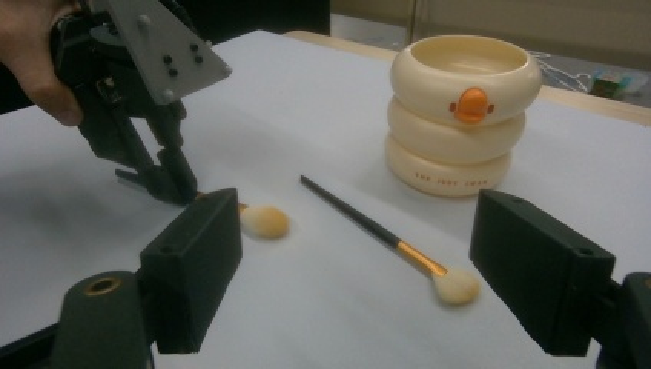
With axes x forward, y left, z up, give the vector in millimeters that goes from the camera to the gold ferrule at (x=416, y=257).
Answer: (216, -60, -46)
